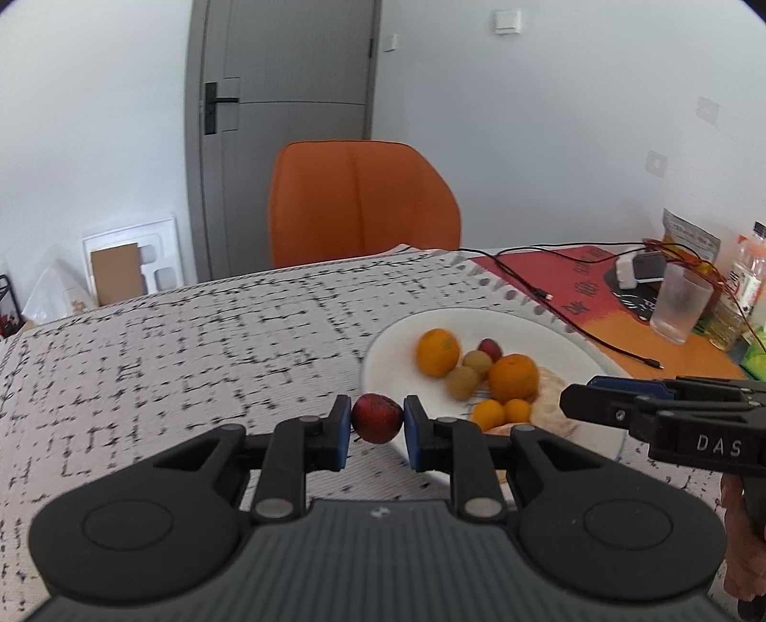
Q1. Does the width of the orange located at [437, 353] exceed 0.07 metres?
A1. no

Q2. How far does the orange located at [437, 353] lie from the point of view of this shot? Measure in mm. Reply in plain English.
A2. Measured from the camera, the orange located at [437, 353] is 279 millimetres away.

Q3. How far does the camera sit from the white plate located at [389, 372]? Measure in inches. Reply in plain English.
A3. Looking through the camera, the white plate located at [389, 372] is about 10.4 inches away.

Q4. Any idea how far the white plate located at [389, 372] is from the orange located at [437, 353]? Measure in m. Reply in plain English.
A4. The real-world distance between the white plate located at [389, 372] and the orange located at [437, 353] is approximately 0.043 metres.

